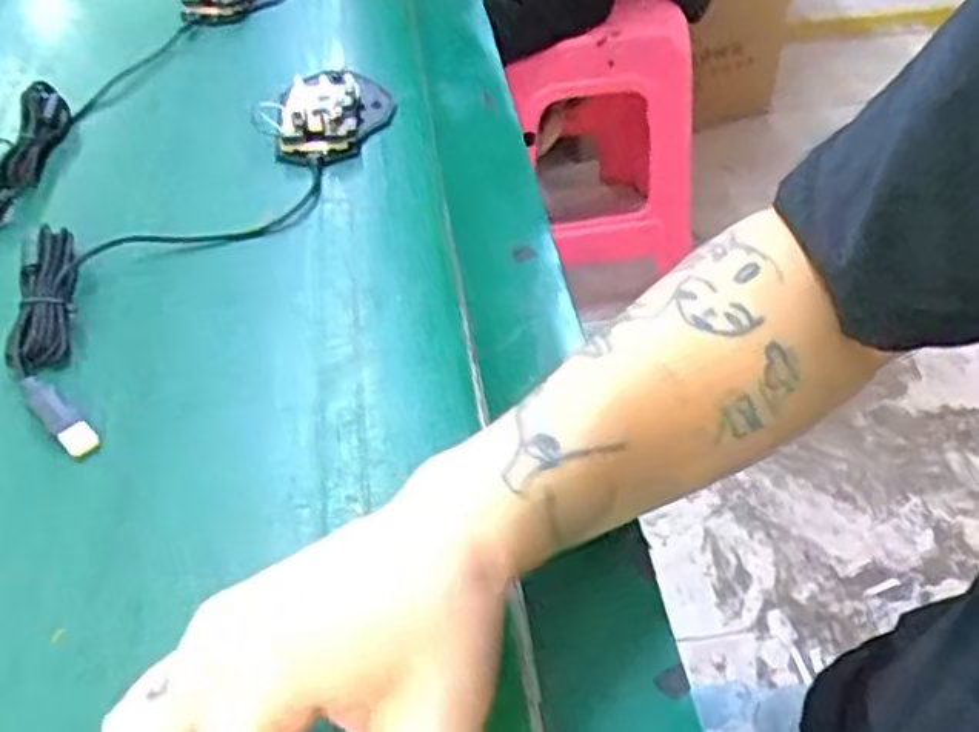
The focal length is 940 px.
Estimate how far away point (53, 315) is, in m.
0.492
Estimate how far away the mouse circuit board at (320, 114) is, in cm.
60.2
